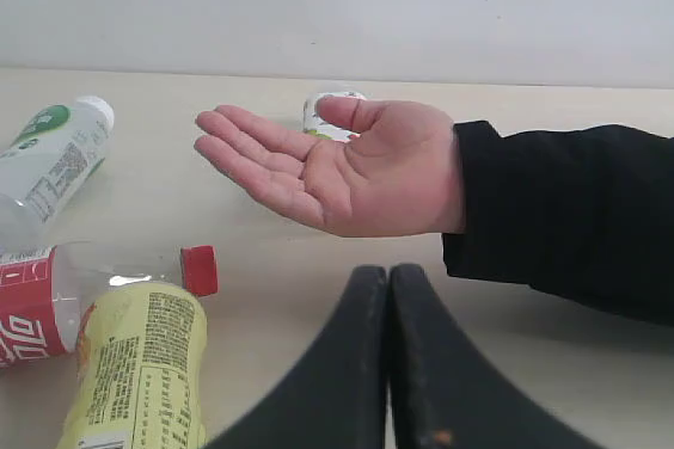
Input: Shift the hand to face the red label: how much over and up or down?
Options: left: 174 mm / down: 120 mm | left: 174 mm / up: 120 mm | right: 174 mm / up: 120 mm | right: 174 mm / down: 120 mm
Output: left: 174 mm / down: 120 mm
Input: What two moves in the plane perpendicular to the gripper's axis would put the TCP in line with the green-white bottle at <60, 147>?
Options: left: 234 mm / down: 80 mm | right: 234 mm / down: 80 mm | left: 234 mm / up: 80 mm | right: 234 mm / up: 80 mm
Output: left: 234 mm / down: 80 mm
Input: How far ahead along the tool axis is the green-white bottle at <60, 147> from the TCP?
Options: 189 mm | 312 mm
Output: 312 mm
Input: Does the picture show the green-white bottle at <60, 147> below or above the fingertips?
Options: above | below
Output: above
